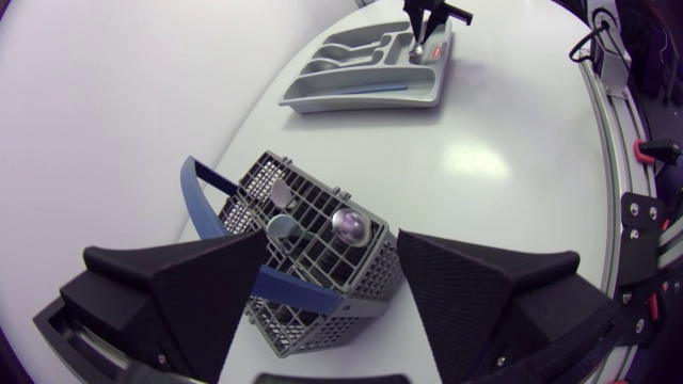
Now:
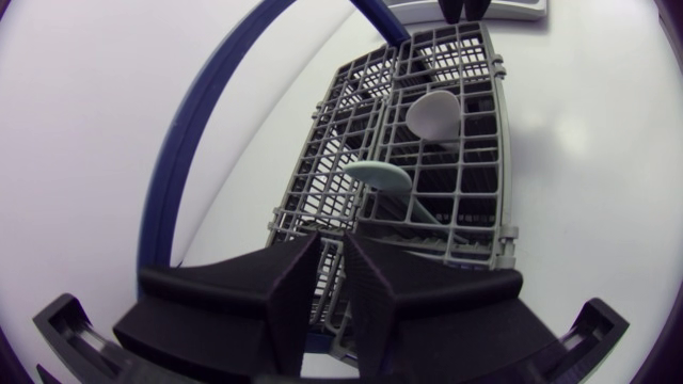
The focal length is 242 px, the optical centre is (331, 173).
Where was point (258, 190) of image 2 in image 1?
hidden
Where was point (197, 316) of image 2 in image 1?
on the gripper
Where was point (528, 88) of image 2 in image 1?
[409, 188]
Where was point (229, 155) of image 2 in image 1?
[170, 236]
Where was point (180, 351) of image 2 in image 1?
on the gripper
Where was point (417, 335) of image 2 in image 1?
on the gripper
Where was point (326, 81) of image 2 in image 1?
[245, 170]
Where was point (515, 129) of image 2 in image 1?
[393, 231]
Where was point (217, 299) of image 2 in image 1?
on the gripper
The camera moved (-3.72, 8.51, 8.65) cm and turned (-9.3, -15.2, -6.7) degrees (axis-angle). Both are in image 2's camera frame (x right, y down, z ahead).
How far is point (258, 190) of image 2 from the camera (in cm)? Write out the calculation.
Match in image 1: hidden, so can't triangulate
Estimated depth ≈ 47.0 cm
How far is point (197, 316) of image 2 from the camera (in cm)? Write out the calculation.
Match in image 1: it moves with the camera, so can't triangulate
Estimated depth ≈ 4.0 cm
